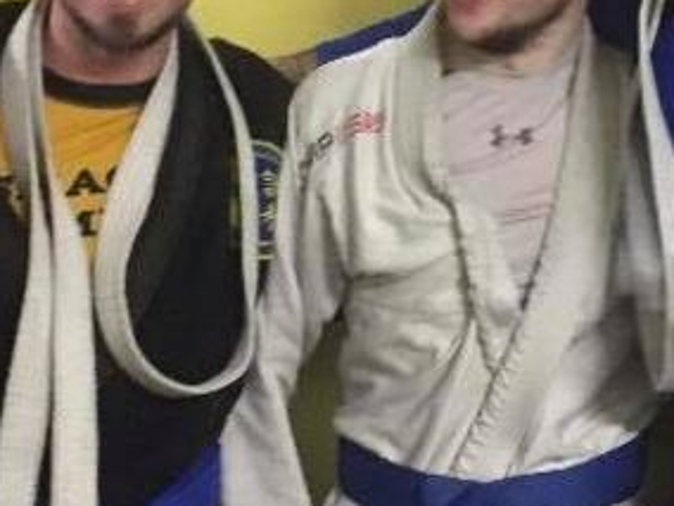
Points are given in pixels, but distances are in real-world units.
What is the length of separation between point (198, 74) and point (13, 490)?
1.55 ft

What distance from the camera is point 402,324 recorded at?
1.79 meters

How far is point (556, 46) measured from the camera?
178 cm

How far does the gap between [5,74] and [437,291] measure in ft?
1.63

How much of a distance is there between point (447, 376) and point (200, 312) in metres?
0.27

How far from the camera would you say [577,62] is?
1.79 metres

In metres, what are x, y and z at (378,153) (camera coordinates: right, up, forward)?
(0.05, 0.11, 1.79)

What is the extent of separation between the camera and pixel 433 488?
68.9 inches

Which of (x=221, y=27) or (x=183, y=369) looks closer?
(x=183, y=369)

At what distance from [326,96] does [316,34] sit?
243 mm

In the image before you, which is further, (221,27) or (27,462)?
(221,27)

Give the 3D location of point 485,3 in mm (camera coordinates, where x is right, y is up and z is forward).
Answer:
(153, 258, 1713)

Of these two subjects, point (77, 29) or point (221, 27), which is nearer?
point (77, 29)

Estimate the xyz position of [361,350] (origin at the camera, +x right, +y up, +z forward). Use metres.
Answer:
(0.03, -0.11, 1.84)

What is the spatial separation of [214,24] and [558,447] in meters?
0.70

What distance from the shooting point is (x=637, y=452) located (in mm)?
1803

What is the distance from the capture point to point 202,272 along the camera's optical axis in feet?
5.79

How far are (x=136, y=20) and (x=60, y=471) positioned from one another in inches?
18.0

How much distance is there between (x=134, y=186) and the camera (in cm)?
171

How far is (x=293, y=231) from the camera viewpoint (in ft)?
5.98

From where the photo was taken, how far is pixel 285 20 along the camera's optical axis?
206 centimetres
